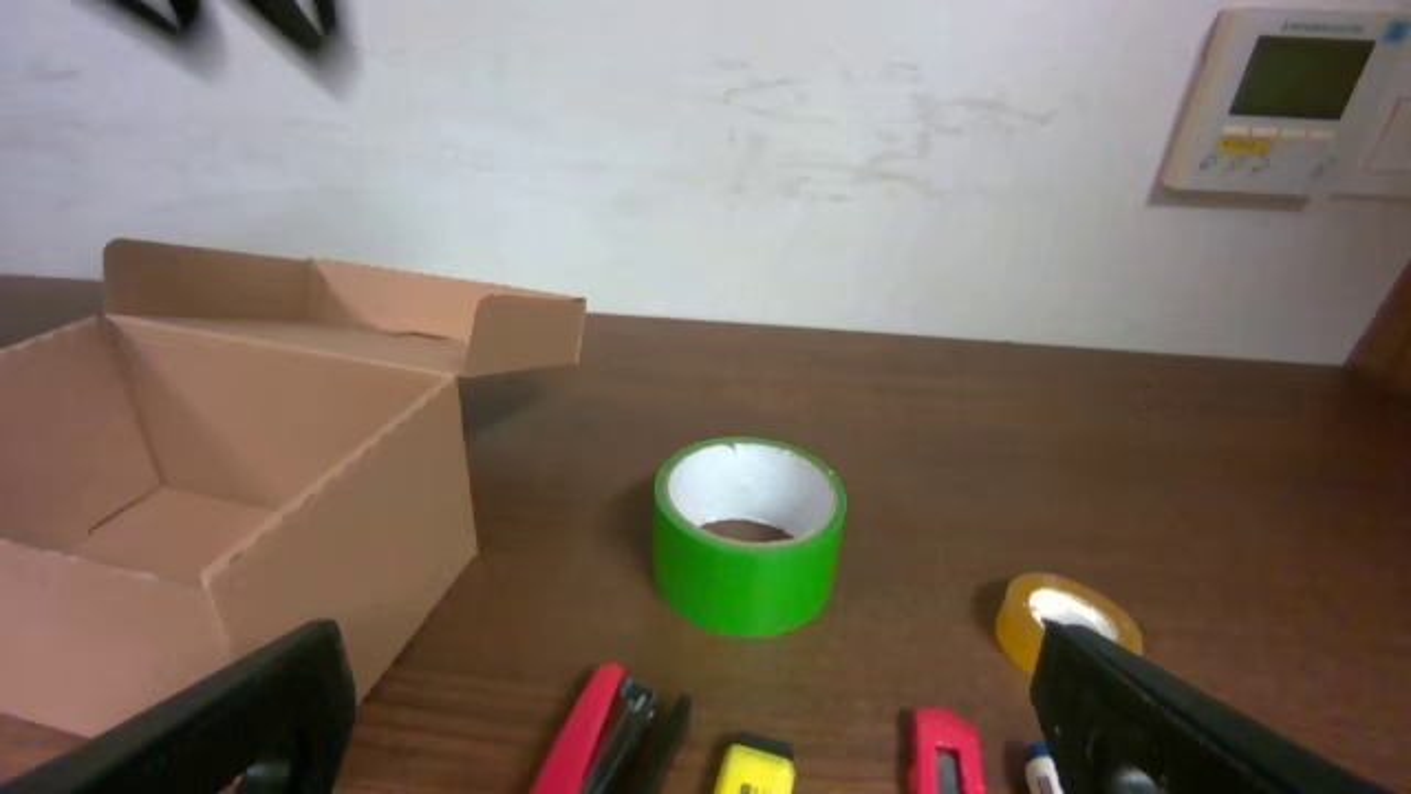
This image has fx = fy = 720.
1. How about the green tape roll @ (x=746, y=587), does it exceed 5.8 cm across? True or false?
True.
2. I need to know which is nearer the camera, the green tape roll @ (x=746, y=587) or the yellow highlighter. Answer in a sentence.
The yellow highlighter is closest.
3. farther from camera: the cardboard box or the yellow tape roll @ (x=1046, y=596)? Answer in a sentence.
The cardboard box is further.
